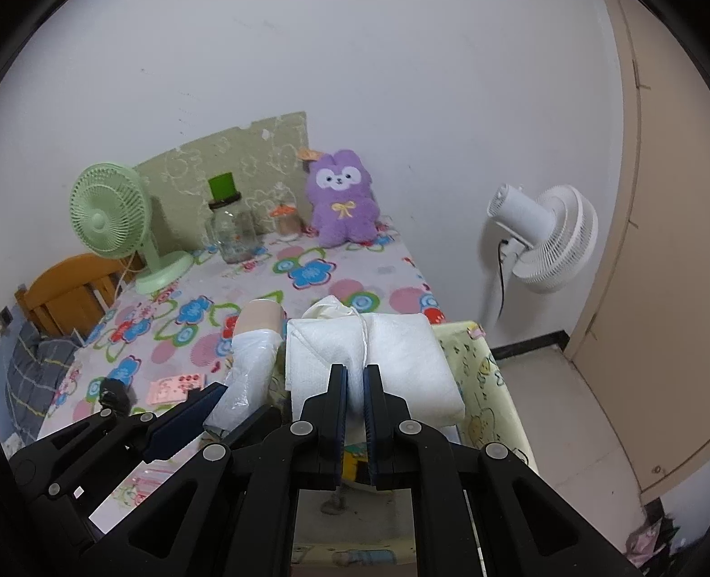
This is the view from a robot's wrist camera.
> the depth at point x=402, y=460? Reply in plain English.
Maybe 6.7 cm.
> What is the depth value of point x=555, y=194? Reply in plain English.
I'd estimate 52.5 cm.
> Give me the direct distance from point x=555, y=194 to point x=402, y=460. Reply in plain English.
My estimate is 72.1 cm.
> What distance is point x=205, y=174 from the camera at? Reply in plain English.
The depth is 56.2 cm.
